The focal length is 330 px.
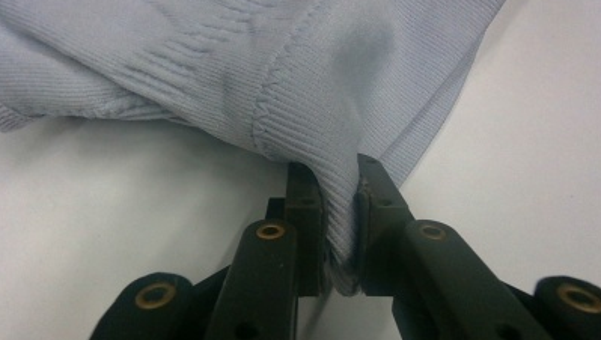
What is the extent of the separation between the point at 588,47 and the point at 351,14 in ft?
0.387

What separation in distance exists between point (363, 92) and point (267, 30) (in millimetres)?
35

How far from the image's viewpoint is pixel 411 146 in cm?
10.6

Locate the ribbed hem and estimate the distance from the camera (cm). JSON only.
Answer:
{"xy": [341, 215], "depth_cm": 8.2}

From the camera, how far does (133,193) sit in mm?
116

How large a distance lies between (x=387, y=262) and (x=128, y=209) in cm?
9.0

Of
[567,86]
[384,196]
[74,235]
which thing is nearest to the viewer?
[384,196]

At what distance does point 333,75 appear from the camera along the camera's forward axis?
3.60 inches

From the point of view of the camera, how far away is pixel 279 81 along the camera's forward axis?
86mm

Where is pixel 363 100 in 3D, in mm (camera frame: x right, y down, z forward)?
(20, -22, 104)

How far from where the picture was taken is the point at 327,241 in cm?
8.2

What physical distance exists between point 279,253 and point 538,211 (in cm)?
10.3

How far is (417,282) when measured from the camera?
62 mm

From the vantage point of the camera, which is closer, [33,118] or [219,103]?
[219,103]

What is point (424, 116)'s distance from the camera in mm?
111

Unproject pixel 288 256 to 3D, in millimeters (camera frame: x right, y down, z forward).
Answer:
(-2, 17, 63)

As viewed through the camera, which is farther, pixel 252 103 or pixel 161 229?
pixel 161 229

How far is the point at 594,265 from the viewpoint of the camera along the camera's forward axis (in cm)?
10.9
